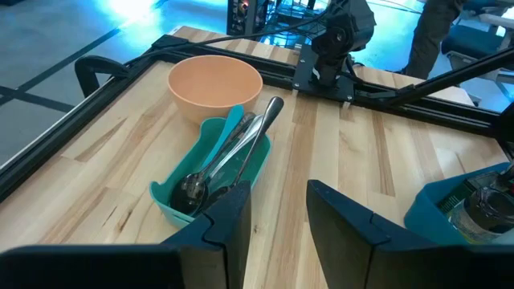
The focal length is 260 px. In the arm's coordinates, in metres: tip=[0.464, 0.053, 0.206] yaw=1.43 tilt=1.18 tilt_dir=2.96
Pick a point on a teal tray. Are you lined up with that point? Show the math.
Teal tray: pixel (210, 181)
Spot straight below the gripper: below the image
Error right in the image ≈ -0.055 m
Error up in the image ≈ 0.152 m
Image right, in the arm's axes = (cos(yaw), sin(yaw)) = (cos(1.43), sin(1.43)) = (0.140, 0.990)
Image up, in the arm's axes = (-sin(yaw), cos(yaw)) = (-0.990, 0.140)
Move = error right · image right + error up · image up = -0.055 · (0.140, 0.990) + 0.152 · (-0.990, 0.140) = (-0.158, -0.033) m
Goal = tip + move = (0.464, 0.053) + (-0.158, -0.033) = (0.306, 0.020) m
Distance to move = √((-0.158)² + (-0.033)²) = 0.161 m
Lined up (within 0.02 m)? 0.161 ≥ 0.02, so no
